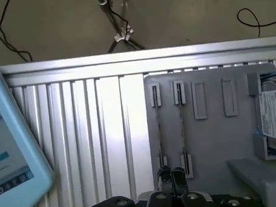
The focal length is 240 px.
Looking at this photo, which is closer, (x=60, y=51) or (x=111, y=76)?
(x=111, y=76)

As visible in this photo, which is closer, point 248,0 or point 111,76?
point 111,76

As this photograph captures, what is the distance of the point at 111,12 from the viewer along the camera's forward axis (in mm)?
621

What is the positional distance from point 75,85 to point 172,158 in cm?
19.1

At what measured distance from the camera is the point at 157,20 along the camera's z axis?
1.224m

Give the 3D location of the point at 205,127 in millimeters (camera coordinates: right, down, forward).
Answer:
(103, 38, 359)

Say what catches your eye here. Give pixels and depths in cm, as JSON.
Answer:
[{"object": "grey rack", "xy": [218, 138], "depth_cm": 35.8}]

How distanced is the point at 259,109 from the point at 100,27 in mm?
1065

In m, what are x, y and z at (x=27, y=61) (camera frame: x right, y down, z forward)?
(-0.575, -0.220, 1.271)

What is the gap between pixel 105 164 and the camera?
38.4 cm

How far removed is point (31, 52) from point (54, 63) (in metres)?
1.004

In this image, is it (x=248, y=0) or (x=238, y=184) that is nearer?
(x=238, y=184)

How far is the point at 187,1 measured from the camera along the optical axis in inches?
47.93

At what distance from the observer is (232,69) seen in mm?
358

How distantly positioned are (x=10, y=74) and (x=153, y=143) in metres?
0.256

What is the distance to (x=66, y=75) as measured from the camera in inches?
15.26

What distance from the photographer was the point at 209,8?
3.962ft

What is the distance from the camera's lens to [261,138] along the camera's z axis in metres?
0.326
